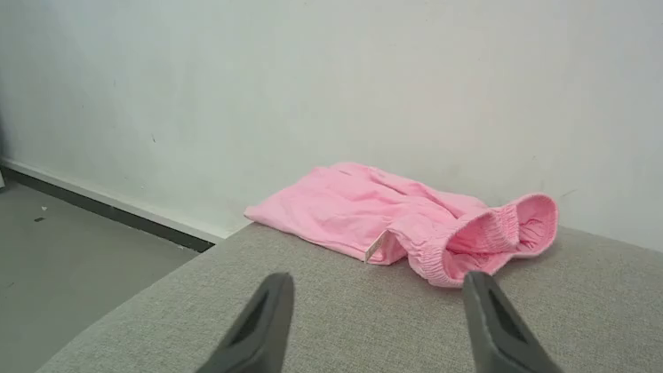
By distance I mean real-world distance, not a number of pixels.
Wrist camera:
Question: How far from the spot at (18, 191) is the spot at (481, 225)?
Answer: roughly 1593 millimeters

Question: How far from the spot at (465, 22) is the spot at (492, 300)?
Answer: roughly 640 millimeters

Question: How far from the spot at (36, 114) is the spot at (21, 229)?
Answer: roughly 332 millimeters

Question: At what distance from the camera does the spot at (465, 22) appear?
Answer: The camera is 651 millimeters from the spot at (465, 22).

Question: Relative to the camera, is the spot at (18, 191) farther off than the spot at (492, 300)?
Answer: Yes

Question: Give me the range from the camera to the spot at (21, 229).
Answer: I'd say 1281 millimeters.

